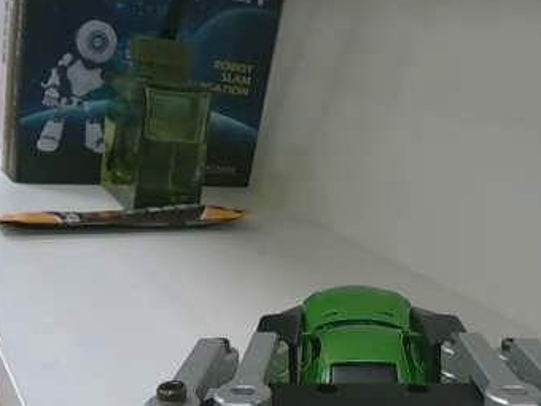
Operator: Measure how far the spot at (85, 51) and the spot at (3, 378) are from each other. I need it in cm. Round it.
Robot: 29 cm
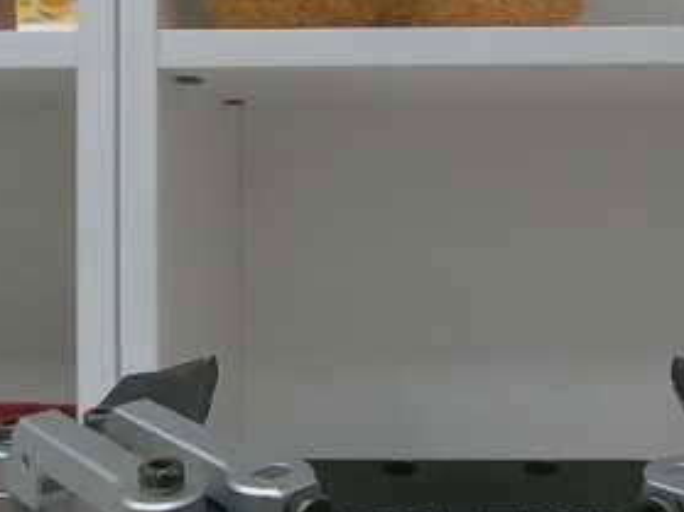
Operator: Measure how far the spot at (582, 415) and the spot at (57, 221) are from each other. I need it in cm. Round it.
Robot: 40 cm
